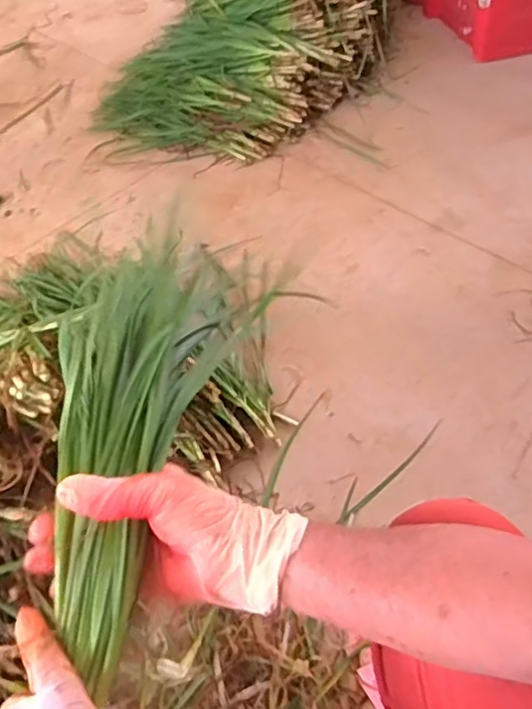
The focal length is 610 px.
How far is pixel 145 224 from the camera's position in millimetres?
1339

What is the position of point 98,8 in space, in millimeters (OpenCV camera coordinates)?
(-561, -1168, 2000)

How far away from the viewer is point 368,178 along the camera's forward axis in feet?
4.471

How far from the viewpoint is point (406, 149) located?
1.437 metres

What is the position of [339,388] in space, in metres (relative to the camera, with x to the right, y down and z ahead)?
(0.128, 0.057, 1.046)

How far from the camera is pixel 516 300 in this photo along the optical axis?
1140 millimetres

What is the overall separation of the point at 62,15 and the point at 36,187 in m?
0.925

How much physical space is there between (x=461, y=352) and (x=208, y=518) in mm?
761

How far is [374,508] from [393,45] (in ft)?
4.481

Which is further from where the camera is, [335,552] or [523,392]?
[523,392]

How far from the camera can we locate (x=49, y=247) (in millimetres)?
1291

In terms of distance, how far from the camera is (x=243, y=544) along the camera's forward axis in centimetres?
40.6

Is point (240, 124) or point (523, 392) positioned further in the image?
point (240, 124)

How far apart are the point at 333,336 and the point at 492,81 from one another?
3.173 ft

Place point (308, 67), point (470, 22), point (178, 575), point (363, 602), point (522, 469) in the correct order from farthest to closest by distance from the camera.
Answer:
1. point (470, 22)
2. point (308, 67)
3. point (522, 469)
4. point (178, 575)
5. point (363, 602)

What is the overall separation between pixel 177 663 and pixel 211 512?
443 millimetres

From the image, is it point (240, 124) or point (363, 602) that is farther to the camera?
point (240, 124)

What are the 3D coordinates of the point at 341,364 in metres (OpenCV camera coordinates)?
(0.136, 0.016, 1.077)

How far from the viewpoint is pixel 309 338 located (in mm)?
1107

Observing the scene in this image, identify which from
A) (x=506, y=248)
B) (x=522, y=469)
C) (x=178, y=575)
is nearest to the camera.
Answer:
(x=178, y=575)

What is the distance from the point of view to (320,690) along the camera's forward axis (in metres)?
0.783

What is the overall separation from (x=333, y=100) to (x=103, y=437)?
1.329 metres

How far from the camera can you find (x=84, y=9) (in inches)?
78.83
